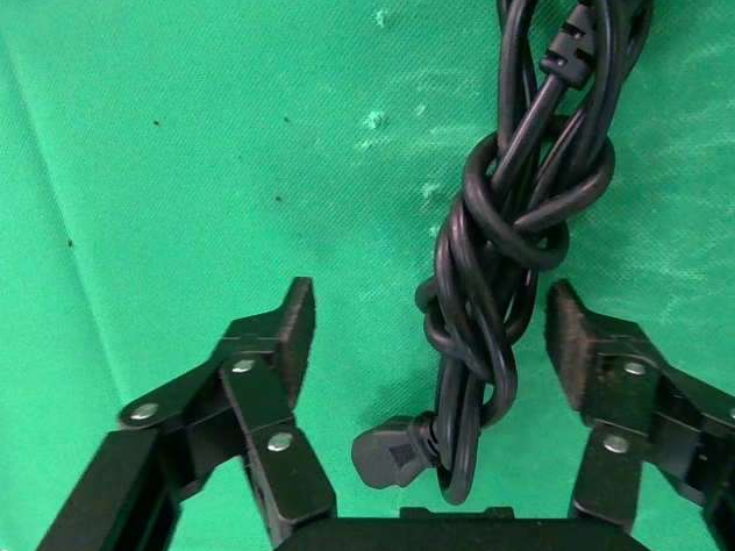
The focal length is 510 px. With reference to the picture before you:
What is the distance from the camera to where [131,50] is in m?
0.19

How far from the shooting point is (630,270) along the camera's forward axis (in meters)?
0.16

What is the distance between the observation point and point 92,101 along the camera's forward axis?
0.20 metres

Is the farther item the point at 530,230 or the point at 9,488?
the point at 9,488

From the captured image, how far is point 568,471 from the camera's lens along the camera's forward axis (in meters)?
0.19

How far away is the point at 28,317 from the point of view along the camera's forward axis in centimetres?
24.6

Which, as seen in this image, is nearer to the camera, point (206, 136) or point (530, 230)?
point (530, 230)

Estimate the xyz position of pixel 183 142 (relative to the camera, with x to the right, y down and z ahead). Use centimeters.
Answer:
(-6.7, -4.9, 19.1)

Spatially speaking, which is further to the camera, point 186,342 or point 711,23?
point 186,342

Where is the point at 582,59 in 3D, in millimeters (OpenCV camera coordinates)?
(53, -53, 121)

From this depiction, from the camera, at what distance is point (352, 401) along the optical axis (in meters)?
0.21

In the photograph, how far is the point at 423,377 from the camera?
7.71 inches

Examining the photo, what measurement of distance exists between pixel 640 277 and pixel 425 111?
8.8 cm

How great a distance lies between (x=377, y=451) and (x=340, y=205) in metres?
0.09

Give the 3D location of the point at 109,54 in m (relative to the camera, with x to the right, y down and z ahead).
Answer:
(-0.093, -0.081, 0.191)

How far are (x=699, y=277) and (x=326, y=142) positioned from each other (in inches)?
5.09

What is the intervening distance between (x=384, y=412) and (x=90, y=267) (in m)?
0.14

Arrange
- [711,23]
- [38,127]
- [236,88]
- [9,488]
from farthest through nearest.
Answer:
[9,488], [38,127], [236,88], [711,23]

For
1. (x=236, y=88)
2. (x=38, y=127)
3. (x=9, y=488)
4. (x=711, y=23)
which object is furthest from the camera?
(x=9, y=488)

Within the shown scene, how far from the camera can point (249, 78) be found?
17.4cm

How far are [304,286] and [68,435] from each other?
0.19 metres

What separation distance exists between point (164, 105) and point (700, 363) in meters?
0.21

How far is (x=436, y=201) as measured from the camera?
0.17 metres
